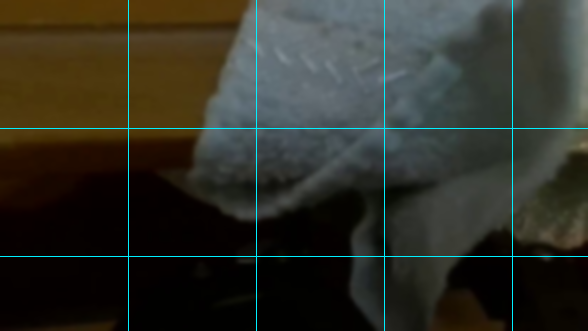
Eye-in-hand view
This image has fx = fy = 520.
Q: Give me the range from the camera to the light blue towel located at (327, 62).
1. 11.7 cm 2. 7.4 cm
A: 1
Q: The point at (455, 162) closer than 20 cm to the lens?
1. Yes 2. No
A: 1
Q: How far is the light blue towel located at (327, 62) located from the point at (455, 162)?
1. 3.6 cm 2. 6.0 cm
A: 1
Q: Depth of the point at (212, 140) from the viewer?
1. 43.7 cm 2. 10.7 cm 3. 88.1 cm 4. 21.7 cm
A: 2
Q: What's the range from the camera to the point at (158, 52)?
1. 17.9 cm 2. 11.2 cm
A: 2
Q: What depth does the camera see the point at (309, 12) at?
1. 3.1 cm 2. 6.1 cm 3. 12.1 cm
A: 3
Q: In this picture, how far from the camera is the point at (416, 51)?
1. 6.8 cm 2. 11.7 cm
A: 2
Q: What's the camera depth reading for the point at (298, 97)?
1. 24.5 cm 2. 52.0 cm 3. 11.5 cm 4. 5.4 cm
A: 3
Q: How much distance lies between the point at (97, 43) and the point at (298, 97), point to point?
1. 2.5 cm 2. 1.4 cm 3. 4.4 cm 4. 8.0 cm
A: 3
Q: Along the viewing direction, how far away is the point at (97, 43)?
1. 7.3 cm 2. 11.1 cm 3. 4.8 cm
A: 2
